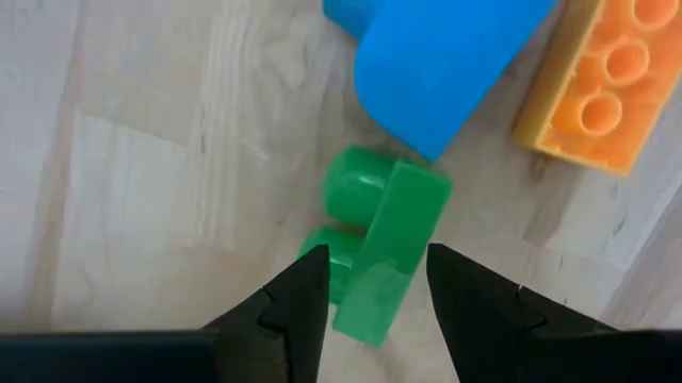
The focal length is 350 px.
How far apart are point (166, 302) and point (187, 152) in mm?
72

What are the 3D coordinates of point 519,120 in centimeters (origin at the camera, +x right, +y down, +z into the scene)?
(6.5, -2.7, 12.7)

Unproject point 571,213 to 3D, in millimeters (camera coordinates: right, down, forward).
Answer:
(91, 7, 136)

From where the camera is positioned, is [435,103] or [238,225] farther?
[238,225]

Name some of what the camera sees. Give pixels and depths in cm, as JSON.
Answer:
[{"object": "yellow-orange studded block", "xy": [602, 90], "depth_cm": 10.4}, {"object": "blue block", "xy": [448, 59], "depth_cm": 9.3}]

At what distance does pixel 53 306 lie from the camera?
6.36 inches

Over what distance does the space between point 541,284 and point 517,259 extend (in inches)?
0.65

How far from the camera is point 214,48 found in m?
0.127

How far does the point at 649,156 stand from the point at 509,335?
0.116 meters

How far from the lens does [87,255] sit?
15.3 cm

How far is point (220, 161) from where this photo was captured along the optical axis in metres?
0.138

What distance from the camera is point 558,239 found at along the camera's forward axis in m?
0.139

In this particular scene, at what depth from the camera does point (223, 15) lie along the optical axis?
0.124m

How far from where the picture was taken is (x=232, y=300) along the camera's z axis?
0.155 metres

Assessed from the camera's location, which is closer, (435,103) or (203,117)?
(435,103)

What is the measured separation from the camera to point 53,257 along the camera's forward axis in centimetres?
15.5

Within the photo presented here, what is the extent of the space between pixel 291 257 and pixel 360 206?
4.6cm
